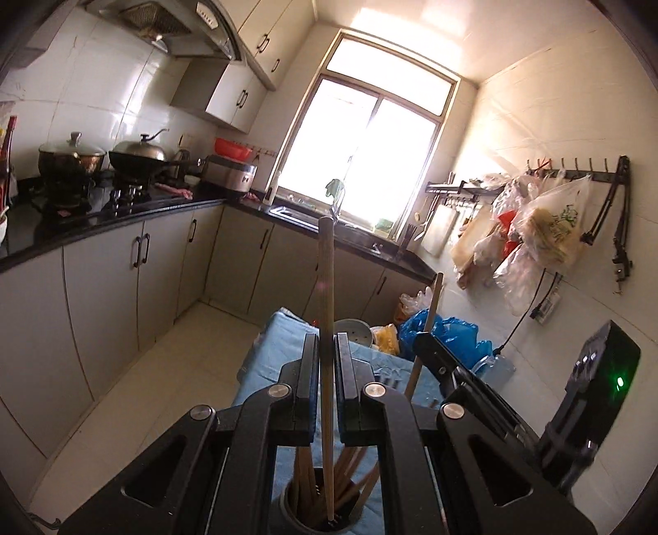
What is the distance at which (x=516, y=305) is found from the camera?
0.715 metres

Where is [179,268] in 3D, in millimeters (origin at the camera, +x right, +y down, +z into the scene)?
(-782, -36, 1179)

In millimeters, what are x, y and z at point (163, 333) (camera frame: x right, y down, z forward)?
(-936, 330, 1197)

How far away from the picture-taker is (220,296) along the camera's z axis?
65.34 inches

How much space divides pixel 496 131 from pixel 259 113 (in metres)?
1.801

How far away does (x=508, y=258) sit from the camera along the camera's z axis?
739 mm

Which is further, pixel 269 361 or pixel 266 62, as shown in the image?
pixel 266 62

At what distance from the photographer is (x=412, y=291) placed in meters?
1.575

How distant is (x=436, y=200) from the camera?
1.731 meters

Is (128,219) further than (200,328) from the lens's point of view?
No

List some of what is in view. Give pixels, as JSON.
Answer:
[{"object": "wooden chopstick", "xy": [326, 288]}, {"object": "dark round holder", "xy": [319, 517]}]

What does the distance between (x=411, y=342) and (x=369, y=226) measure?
129.5cm

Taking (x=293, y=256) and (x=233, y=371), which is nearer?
(x=233, y=371)

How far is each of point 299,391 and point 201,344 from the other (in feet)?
4.798

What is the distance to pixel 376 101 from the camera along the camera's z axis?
1745mm

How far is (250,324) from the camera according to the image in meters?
1.681

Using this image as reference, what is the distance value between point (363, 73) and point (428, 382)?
7.563 feet

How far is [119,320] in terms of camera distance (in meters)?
0.751
